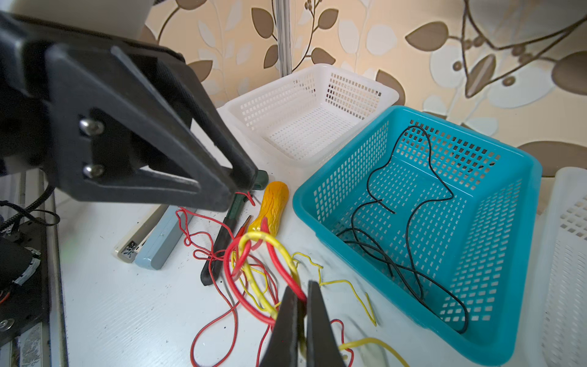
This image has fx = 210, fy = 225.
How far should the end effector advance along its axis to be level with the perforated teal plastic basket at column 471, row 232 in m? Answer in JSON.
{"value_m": 0.208}

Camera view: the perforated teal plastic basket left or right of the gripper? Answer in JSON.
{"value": "right"}

